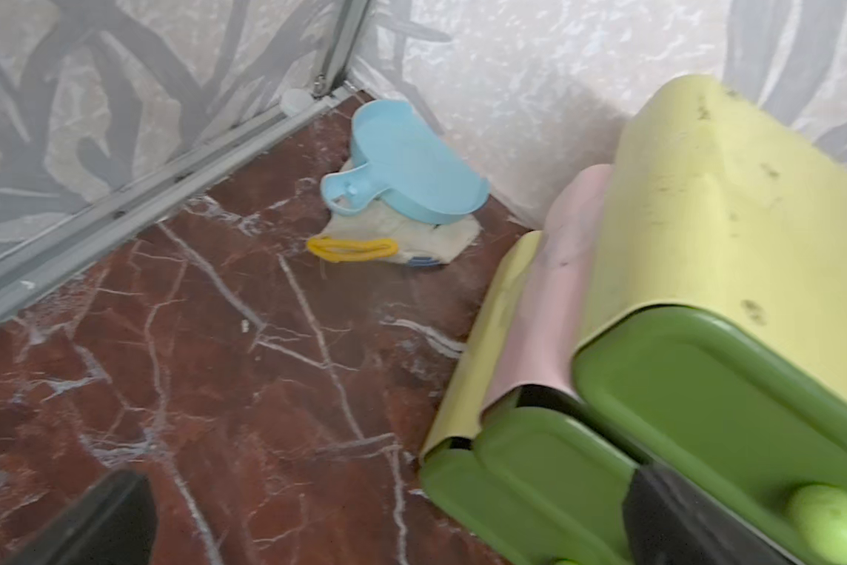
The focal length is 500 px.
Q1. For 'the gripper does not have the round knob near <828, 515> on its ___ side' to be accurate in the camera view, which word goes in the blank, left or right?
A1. left

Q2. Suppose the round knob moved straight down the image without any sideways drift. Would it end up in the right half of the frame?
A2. yes

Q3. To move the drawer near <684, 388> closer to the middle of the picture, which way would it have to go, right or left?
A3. left

